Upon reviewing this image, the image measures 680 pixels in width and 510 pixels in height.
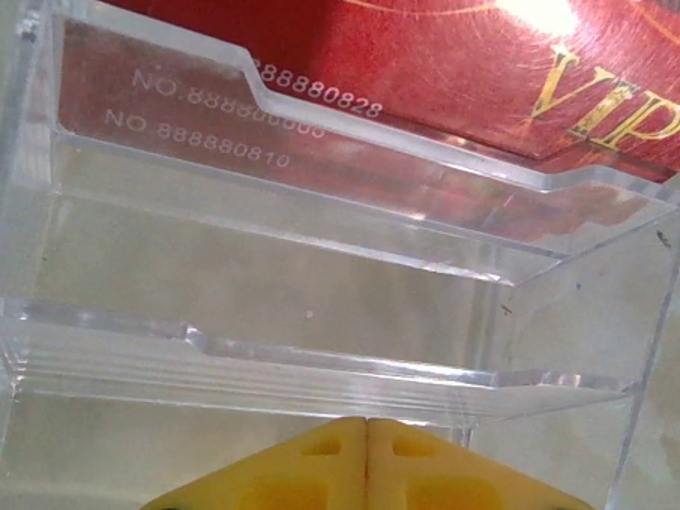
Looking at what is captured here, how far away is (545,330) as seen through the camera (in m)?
0.16

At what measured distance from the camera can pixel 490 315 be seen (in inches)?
5.91

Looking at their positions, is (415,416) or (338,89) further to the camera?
(415,416)

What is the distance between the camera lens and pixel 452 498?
0.07 metres

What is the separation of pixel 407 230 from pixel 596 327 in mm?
66

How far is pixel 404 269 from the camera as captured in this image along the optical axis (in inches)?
5.54

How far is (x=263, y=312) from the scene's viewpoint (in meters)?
0.13

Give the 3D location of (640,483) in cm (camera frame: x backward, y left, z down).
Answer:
(-17.0, -8.8, 6.7)

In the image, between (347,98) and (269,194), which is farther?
(269,194)

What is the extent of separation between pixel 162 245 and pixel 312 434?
0.05 metres

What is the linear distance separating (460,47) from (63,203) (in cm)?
8.1

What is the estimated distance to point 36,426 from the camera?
0.11m

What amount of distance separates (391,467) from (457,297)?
76mm

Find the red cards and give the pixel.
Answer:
(491, 6)

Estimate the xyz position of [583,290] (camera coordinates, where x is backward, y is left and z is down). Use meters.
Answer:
(-0.162, -0.068, 0.010)

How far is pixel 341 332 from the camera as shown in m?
0.14

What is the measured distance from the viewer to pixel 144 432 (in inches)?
4.69

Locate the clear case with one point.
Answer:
[312, 368]

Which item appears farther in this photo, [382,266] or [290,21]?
[382,266]
